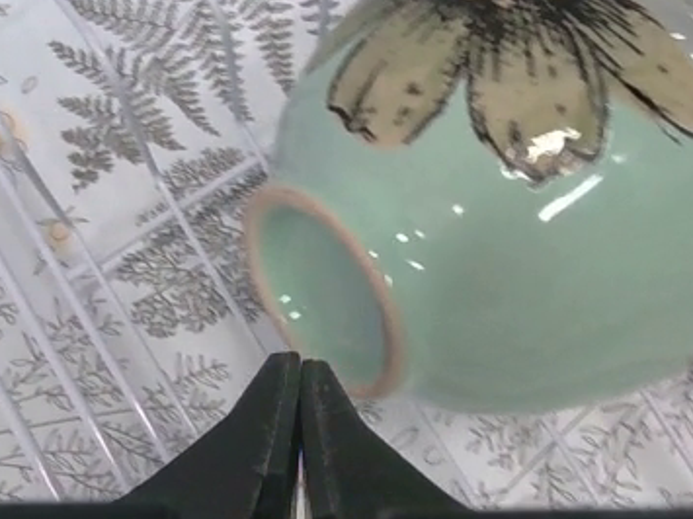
Tell me how much more distant the surface at (163,297) is than the surface at (364,305). [millimetres]
Answer: approx. 100 mm
Distance of the surface at (342,492) from camera < 60 mm? Reply YES or NO.
Answer: NO
What is the distance between the camera and the surface at (145,159), in millimetres?
Answer: approx. 262 mm
How much more distant from the viewpoint is the surface at (586,451) than the surface at (649,41), in millimetres?
Answer: approx. 104 mm
